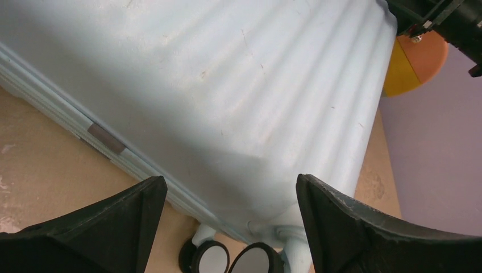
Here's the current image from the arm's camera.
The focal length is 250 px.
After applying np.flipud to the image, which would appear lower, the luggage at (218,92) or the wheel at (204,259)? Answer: the luggage
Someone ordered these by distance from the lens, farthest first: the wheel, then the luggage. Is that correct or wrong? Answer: correct
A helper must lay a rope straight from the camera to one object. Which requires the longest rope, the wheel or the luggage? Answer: the wheel
